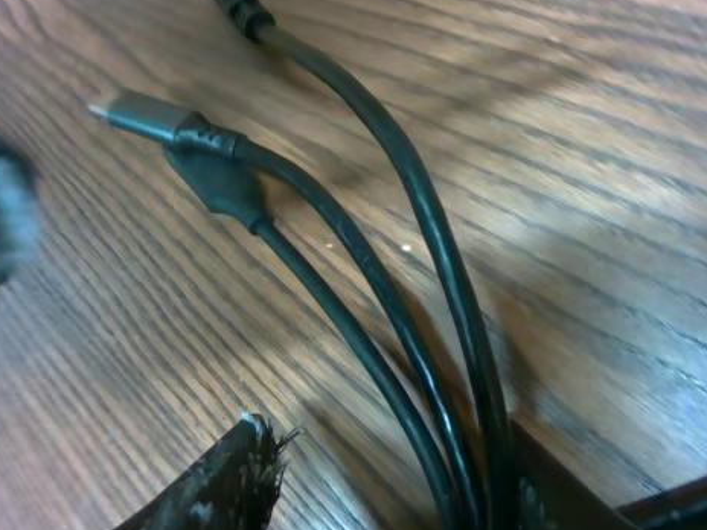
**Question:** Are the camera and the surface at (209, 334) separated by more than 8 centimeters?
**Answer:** Yes

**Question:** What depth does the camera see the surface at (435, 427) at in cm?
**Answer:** Close to 10.2 centimeters.

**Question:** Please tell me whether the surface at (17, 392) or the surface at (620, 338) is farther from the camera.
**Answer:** The surface at (17, 392) is farther.

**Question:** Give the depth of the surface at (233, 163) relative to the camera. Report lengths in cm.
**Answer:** The surface at (233, 163) sits about 12.9 centimeters away.

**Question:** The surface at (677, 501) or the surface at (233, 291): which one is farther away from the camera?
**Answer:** I'd go with the surface at (233, 291).

